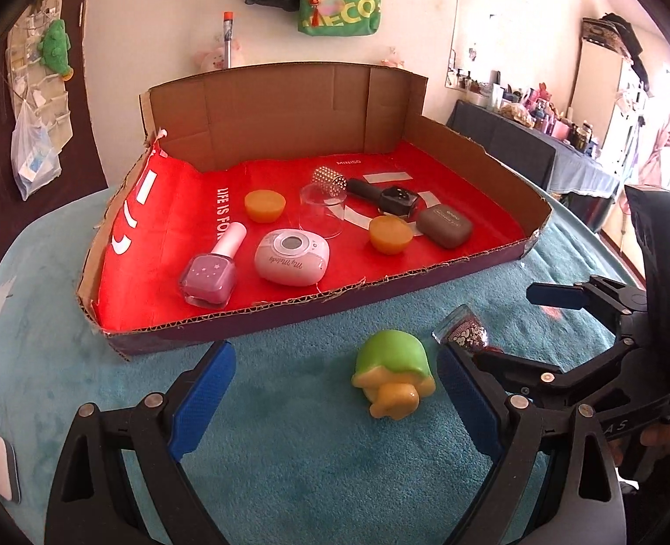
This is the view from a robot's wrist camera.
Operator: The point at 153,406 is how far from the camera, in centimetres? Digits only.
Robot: 6.2
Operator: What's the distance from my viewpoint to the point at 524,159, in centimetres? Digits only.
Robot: 85.4
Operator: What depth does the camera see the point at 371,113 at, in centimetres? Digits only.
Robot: 33.0
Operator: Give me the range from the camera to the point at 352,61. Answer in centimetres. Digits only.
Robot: 91.7
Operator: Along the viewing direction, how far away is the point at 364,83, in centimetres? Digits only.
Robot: 29.6
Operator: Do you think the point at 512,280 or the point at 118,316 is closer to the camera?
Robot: point at 118,316
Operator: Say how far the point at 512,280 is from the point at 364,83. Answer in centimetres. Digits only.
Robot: 30.0
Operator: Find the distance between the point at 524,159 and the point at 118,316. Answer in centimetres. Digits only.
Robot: 127.9
